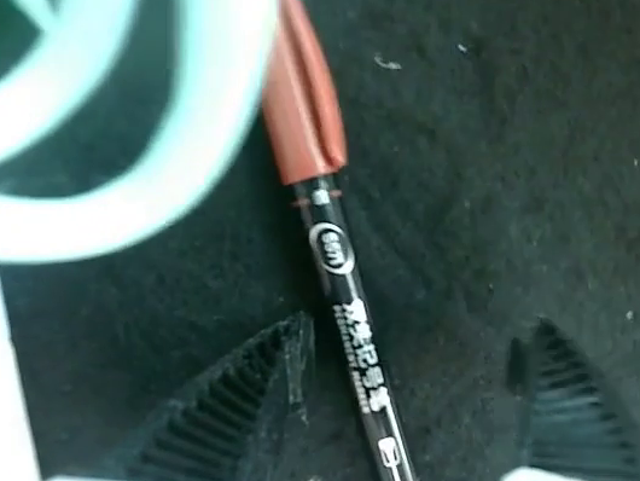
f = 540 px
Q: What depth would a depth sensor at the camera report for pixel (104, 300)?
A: 12.6 cm
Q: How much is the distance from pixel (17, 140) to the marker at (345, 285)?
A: 7.8 cm
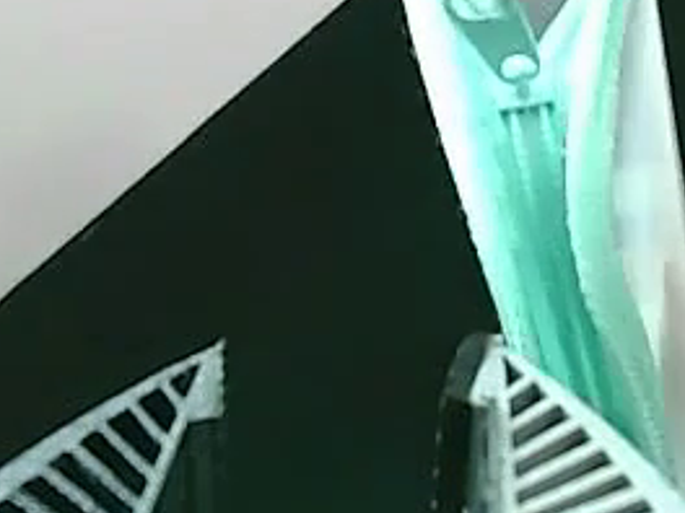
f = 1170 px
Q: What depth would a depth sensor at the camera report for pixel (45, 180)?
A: 42.1 cm
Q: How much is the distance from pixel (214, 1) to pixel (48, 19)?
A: 6.2 cm
